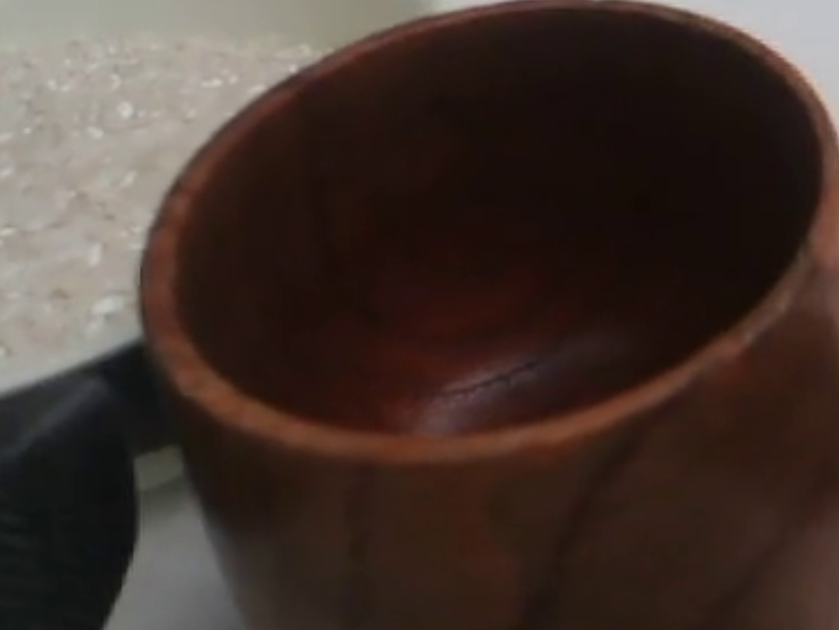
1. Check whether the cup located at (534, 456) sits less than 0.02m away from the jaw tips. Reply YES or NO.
NO
